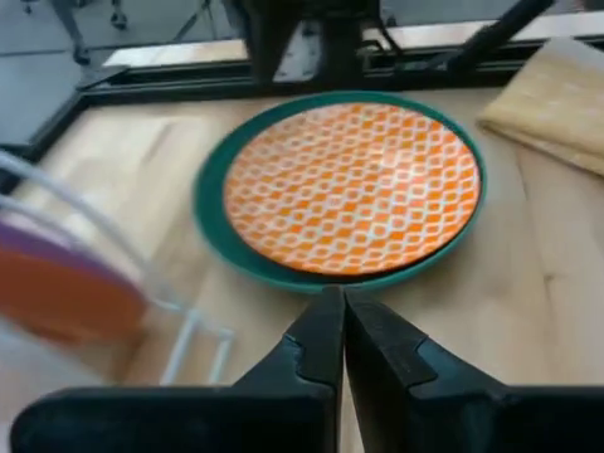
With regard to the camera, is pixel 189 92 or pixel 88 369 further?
pixel 189 92

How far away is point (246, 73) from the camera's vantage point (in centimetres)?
56.2

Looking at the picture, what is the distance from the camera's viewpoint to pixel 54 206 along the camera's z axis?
0.440m

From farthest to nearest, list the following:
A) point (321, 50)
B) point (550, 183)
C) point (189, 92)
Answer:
point (189, 92) > point (321, 50) > point (550, 183)

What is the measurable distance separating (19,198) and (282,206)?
12.74 inches

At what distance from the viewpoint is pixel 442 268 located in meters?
0.316

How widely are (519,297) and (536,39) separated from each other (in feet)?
1.207

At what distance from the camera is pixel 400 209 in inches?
13.03

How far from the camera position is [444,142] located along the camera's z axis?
35.9 centimetres

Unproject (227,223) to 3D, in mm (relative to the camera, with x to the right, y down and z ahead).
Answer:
(-62, -3, 340)

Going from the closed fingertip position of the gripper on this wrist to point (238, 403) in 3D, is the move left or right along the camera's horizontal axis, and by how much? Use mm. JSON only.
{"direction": "left", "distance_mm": 17}

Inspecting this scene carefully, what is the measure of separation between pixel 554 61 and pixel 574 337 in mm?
311

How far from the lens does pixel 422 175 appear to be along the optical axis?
35.2 cm

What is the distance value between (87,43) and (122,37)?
25.6cm

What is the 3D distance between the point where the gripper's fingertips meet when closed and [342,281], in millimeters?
176

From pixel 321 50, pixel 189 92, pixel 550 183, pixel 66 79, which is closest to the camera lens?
pixel 550 183

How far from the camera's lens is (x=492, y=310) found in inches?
11.30

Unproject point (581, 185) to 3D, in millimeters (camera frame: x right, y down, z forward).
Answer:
(245, -36, 352)

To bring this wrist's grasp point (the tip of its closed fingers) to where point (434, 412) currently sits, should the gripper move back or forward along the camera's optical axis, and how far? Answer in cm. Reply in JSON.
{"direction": "back", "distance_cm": 6.0}

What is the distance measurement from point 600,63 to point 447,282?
305 mm

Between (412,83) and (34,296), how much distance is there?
44.0 centimetres

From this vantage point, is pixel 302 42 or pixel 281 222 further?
pixel 302 42

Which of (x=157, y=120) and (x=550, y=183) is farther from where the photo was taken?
(x=157, y=120)

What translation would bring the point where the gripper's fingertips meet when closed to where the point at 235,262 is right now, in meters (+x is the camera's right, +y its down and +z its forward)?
(-0.060, 0.007, 0.193)

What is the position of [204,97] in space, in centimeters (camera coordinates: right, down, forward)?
(-13.1, -17.3, 54.8)

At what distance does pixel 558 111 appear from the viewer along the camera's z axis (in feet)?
1.279

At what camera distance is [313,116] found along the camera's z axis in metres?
0.411
